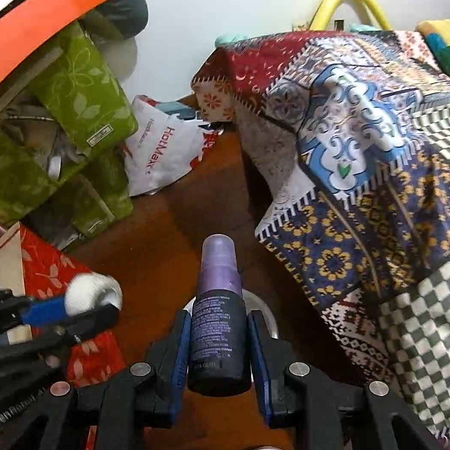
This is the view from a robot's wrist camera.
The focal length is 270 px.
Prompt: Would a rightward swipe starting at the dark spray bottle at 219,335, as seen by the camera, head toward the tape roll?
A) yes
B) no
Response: B) no

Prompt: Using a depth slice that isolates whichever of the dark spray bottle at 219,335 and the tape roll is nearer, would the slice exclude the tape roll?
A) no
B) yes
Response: B) yes

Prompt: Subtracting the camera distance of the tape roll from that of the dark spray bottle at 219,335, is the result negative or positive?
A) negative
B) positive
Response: A) negative

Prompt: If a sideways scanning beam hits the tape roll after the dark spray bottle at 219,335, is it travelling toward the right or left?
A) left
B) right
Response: A) left

